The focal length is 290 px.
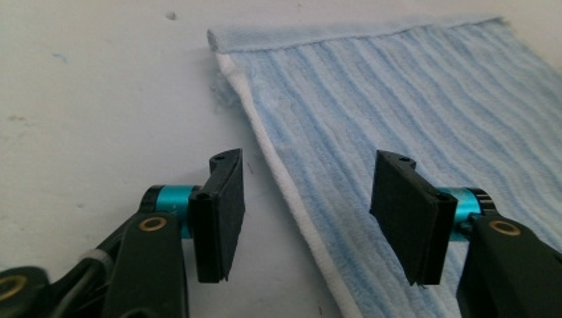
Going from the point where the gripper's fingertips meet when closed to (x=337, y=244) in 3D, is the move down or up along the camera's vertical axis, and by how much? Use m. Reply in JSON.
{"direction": "down", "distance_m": 0.025}

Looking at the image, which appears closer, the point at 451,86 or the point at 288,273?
the point at 288,273

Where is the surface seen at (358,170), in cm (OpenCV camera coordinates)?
(3.2, 0.5, 11.8)

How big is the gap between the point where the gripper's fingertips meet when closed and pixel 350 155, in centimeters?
2.5

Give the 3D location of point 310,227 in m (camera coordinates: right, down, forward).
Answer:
(0.011, 0.026, 0.109)

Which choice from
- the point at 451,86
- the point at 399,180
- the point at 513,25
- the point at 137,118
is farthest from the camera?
the point at 513,25

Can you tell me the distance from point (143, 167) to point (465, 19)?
0.269 meters

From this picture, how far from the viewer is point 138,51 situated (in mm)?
138

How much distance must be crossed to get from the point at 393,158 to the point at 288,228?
0.045m

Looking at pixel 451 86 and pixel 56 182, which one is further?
pixel 451 86

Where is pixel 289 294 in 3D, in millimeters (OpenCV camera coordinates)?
(3, 45, 96)

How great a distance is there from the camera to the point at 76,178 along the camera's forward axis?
0.100 m

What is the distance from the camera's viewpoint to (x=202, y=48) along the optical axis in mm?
150

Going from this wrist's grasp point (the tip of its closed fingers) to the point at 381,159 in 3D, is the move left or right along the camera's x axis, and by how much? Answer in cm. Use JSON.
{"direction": "right", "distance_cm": 2.3}

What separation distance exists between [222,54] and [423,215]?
0.401 ft

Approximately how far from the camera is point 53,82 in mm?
118

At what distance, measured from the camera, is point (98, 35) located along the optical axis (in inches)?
5.45

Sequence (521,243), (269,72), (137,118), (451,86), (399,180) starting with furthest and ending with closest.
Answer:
1. (451,86)
2. (269,72)
3. (137,118)
4. (399,180)
5. (521,243)

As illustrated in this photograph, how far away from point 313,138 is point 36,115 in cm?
11.1

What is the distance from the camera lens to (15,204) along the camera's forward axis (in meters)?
0.091

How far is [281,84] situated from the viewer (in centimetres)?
14.9

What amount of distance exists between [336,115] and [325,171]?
0.034 metres

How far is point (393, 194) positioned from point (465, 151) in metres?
0.092

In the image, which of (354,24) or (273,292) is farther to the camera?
(354,24)

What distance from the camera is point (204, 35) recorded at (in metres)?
0.156

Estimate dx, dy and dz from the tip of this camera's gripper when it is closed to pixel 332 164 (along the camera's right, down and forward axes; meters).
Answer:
(0.013, -0.005, 0.014)

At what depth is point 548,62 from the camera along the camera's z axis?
22.8 cm
